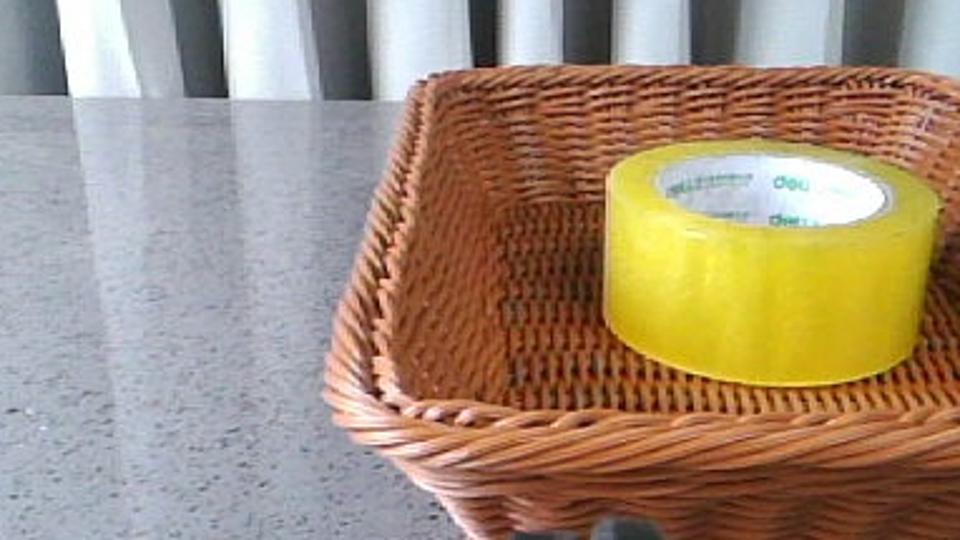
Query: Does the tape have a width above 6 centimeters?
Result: yep
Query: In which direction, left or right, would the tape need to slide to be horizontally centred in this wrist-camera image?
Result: left
